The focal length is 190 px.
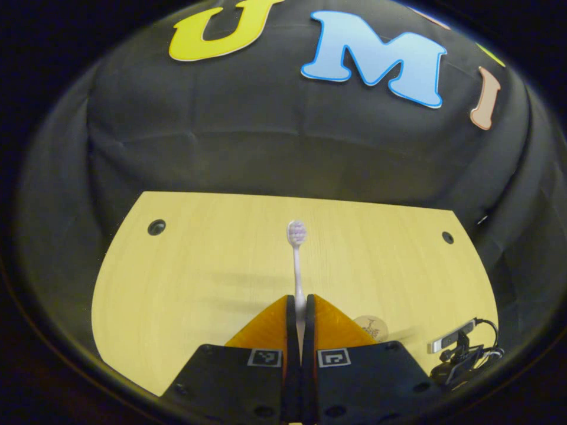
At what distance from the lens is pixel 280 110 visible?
390 mm

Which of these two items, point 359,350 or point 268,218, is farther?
point 268,218

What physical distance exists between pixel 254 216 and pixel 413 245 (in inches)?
17.95

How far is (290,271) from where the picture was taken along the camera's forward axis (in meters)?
0.382

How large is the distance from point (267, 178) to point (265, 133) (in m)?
0.152

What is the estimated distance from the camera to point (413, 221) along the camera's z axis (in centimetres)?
51.1

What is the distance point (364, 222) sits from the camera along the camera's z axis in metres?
0.497

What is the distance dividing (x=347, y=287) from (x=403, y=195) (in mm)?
403

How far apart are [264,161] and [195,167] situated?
219 millimetres

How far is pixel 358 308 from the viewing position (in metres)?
0.319

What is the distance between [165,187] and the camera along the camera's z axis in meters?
0.581

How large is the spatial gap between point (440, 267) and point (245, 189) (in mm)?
648

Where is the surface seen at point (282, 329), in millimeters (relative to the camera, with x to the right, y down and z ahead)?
(-2, 79, 93)

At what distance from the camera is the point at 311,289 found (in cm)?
35.3

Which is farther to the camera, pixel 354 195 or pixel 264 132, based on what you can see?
pixel 354 195

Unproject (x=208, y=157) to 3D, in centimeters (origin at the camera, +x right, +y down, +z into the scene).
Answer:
(-21.9, -18.1, 49.5)

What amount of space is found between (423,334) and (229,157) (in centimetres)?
72.0

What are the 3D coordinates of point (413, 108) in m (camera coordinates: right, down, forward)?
(0.324, -0.309, 0.327)

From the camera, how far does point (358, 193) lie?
551mm

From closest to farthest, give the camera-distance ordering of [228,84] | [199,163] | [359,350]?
1. [359,350]
2. [228,84]
3. [199,163]

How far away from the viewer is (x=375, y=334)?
0.269 m

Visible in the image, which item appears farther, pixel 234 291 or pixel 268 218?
pixel 268 218

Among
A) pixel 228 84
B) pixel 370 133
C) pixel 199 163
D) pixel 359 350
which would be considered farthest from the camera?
pixel 199 163
